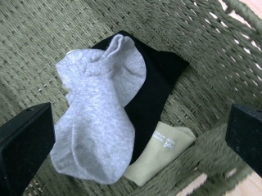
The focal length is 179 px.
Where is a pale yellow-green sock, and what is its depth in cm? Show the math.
Position in the image: (159, 153)
Opposite edges: (128, 179), (181, 126)
Size in pixels = √((181 - 128)² + (179 - 126)²) = 75 px
Real size ≈ 8.7 cm
Distance = focal length · real size / size in pixels = 179 · 8.7 / 75 = 20.8 cm
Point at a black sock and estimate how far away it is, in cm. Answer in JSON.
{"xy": [151, 94], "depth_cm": 21.3}
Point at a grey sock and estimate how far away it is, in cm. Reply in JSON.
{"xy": [98, 110], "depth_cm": 19.4}
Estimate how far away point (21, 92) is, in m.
0.251
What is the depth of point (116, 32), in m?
0.232
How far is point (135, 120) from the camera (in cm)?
20.6
